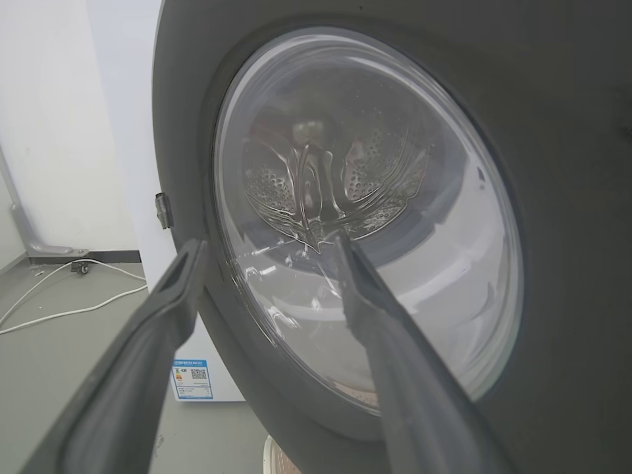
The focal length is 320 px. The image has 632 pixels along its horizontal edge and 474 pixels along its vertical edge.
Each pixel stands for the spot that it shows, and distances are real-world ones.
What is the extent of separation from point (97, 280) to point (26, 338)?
275 millimetres

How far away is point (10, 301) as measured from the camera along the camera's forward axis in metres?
0.901

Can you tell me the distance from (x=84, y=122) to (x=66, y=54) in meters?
0.188

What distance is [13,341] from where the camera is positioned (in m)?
0.765

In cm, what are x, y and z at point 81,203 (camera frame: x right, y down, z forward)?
(-79.2, -11.4, 99.5)

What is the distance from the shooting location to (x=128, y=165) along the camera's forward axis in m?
0.400

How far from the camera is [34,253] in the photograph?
3.358 ft

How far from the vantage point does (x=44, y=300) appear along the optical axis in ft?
3.010

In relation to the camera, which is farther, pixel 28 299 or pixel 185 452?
pixel 28 299

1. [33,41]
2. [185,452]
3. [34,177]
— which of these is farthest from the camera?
[34,177]

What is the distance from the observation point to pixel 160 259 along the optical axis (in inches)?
18.21

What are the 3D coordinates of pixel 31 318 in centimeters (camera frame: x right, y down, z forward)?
(-83.4, 24.4, 84.4)

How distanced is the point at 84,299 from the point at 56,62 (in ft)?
2.308

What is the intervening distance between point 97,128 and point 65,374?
2.270 ft

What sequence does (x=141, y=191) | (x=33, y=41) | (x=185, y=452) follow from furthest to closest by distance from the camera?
1. (x=33, y=41)
2. (x=185, y=452)
3. (x=141, y=191)

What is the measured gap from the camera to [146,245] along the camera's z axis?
1.488 feet

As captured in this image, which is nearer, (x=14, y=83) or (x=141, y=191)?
(x=141, y=191)

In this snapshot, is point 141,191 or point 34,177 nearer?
point 141,191

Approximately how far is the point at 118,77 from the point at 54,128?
78.0 centimetres

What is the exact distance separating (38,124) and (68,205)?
10.57 inches

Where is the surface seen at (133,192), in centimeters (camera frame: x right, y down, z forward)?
(-25.2, -6.1, 41.7)

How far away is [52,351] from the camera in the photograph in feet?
2.458

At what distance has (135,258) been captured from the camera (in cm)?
110.6
